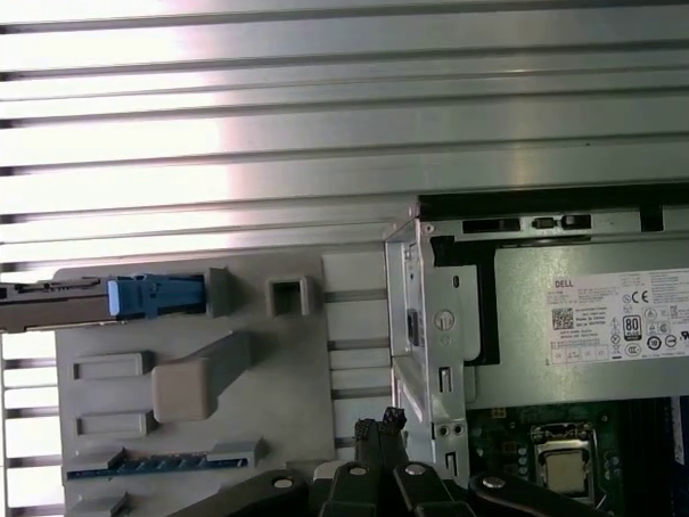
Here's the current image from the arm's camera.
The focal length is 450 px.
Q1. Under 15 centimeters from the camera, the disk at 90,302? (Y/N)
A1. N

Q2. Next: the spot at 355,66 or the spot at 436,421, which is closer to the camera?
A2. The spot at 436,421

Q3. Can you tell how far the spot at 530,277 is from the camera?
A3. 21.4 centimeters

Q4. Please report the distance between the lens and the spot at 197,275.
A4. 32.9 centimeters

